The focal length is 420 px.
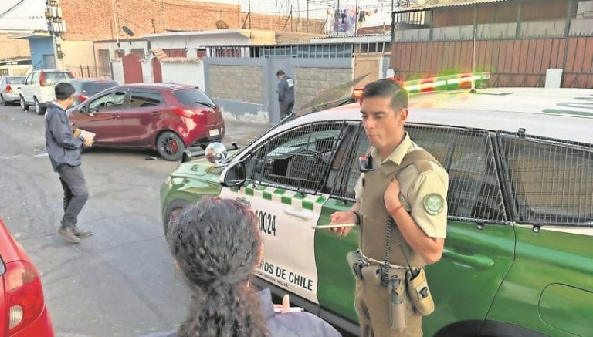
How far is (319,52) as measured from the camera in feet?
43.7

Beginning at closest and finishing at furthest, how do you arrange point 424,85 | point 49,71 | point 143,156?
point 424,85 < point 143,156 < point 49,71

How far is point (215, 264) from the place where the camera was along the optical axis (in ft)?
3.42

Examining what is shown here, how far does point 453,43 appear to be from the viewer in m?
9.74

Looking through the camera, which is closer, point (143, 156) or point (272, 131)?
point (272, 131)

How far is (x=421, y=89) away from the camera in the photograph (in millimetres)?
2854

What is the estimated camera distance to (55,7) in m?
26.8

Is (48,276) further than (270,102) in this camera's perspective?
No

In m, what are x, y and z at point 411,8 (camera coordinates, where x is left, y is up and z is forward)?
(-2.90, 4.04, 10.62)

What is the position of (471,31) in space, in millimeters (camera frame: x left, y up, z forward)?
(-4402, 3460, 10625)

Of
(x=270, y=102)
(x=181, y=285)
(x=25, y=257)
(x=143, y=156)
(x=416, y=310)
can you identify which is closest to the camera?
(x=416, y=310)

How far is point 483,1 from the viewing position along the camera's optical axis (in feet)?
33.2

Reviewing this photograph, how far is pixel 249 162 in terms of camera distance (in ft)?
10.6

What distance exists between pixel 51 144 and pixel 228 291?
4343mm

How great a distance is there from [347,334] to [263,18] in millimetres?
35162

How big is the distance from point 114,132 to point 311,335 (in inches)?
357

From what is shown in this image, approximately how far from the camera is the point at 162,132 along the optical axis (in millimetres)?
8875

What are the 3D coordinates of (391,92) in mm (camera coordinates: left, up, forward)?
(-404, 320, 1787)

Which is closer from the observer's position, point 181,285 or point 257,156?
point 257,156

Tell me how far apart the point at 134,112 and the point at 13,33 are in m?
43.5

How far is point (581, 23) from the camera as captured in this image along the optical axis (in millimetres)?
8797

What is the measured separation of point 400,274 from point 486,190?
1.95 feet

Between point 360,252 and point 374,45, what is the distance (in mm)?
10690
